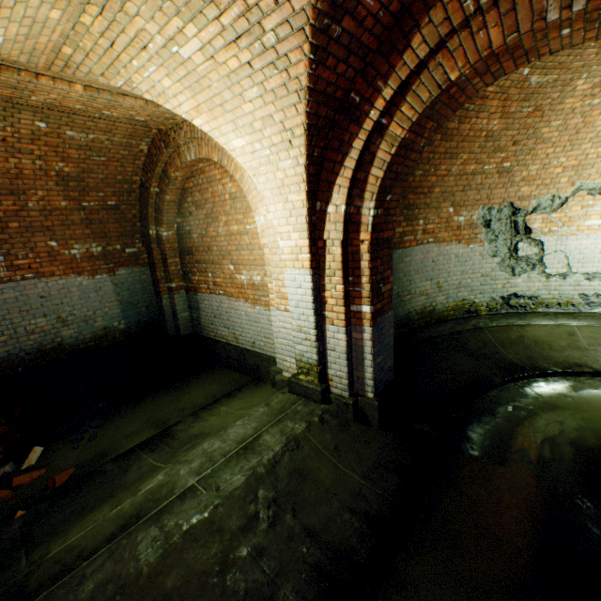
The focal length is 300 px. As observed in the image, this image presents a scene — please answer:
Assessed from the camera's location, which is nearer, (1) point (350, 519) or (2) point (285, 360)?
(1) point (350, 519)

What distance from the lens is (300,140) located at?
10.2 ft

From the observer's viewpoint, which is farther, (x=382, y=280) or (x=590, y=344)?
(x=590, y=344)

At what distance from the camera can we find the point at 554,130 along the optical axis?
511 centimetres

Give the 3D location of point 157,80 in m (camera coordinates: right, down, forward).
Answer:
(-1.53, -2.35, 3.21)

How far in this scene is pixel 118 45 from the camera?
288cm

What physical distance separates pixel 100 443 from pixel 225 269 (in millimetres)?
3470

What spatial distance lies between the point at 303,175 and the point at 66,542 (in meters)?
4.07

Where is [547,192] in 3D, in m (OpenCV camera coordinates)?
(4.73, -2.08, 5.76)

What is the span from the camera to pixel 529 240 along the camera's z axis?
6105mm

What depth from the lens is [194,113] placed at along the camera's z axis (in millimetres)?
3465

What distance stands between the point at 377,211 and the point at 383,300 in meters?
1.16

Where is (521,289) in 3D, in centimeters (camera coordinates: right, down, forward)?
(469, -23, 638)

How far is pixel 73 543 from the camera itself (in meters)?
2.53

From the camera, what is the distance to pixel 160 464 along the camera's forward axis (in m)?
3.63

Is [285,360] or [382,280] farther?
[285,360]

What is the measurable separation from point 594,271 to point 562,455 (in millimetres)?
4308

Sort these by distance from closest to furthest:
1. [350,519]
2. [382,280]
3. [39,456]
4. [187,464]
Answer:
1. [350,519]
2. [187,464]
3. [382,280]
4. [39,456]

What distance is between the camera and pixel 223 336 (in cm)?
660

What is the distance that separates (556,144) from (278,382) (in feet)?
20.8

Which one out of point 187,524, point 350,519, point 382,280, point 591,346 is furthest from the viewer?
point 591,346

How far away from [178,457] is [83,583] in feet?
4.41

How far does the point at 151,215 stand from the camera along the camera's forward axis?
6.52 m
